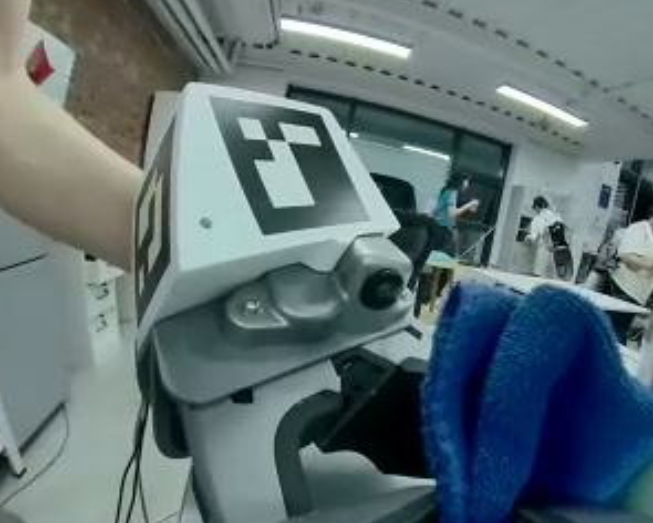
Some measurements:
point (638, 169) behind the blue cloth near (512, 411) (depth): 368 centimetres
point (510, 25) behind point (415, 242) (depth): 117 centimetres
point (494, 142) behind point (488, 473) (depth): 448 centimetres
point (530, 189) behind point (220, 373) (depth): 407 centimetres
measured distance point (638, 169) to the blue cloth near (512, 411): 621 centimetres
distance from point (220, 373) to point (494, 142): 539 centimetres
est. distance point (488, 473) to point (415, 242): 117 centimetres
